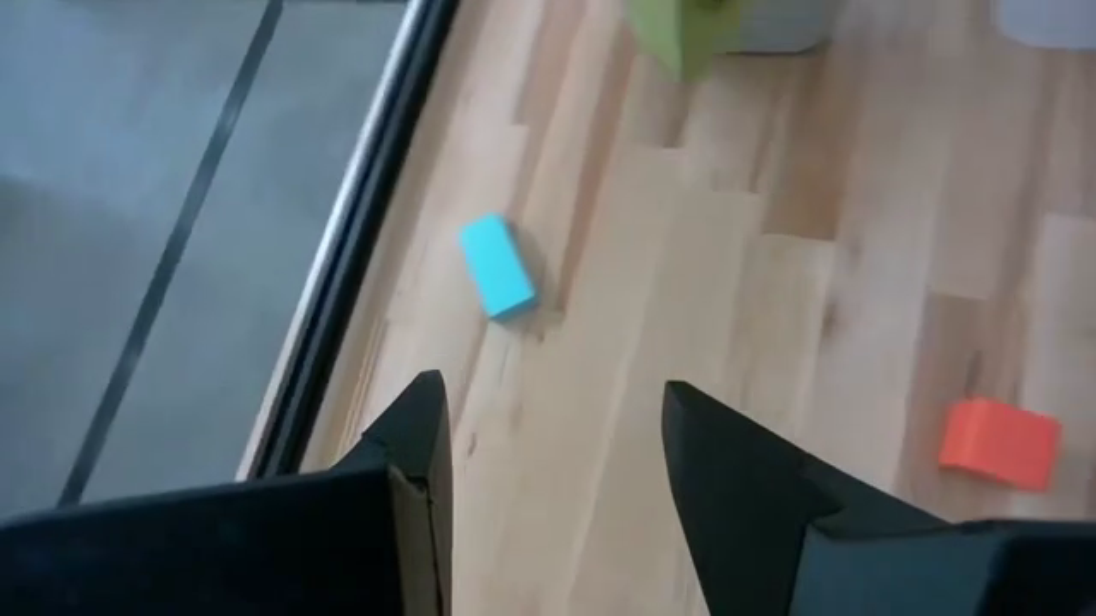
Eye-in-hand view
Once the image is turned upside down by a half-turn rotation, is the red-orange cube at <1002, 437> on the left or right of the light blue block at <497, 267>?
Left.

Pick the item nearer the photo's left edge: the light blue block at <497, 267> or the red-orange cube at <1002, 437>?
The light blue block.

